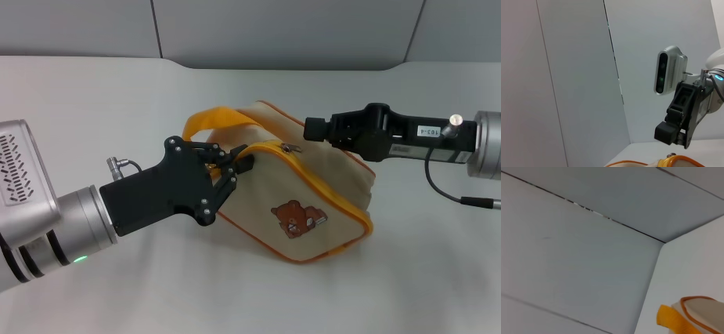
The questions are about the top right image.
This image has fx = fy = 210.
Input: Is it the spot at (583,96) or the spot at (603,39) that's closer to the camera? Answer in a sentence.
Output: The spot at (583,96) is in front.
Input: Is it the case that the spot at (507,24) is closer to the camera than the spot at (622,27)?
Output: Yep.
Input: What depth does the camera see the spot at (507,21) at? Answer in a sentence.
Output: It's 19.2 in away.
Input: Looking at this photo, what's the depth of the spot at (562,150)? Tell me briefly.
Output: About 22.3 in.
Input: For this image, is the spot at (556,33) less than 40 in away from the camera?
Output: Yep.
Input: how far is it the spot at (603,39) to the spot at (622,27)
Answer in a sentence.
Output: That's roughly 4.1 in.
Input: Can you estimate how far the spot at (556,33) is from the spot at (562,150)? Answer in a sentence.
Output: I'd say 13.2 in.
